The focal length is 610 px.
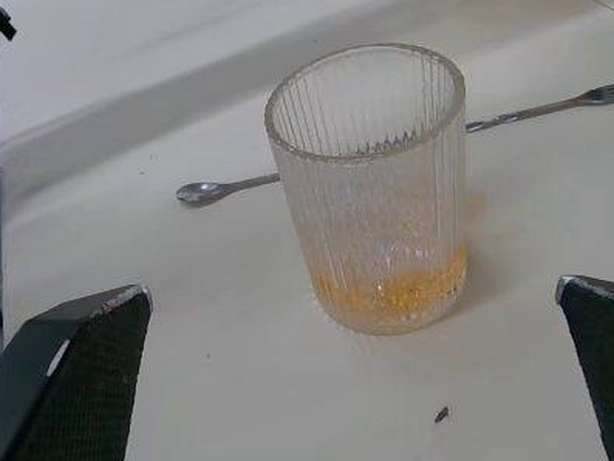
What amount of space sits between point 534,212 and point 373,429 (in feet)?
0.421

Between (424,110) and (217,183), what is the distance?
14.0 cm

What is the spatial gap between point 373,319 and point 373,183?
71 mm

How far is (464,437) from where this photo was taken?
212 mm

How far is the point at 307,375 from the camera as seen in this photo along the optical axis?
24.2cm

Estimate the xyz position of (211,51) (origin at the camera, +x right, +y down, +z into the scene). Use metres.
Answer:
(-0.069, -0.127, 0.440)

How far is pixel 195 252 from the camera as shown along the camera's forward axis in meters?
0.300

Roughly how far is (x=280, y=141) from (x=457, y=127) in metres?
0.057

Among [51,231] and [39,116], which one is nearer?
[51,231]

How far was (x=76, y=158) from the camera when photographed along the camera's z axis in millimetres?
378

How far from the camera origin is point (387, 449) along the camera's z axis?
21.4 centimetres

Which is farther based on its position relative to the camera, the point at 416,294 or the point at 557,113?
the point at 557,113

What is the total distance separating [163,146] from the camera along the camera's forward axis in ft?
1.214

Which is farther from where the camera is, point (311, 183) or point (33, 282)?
point (33, 282)

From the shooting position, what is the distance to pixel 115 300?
0.087 metres

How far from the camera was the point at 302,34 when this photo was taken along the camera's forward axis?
43.2cm

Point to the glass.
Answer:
[373,184]

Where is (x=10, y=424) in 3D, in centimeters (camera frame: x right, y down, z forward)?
(-3.0, 1.9, 5.9)
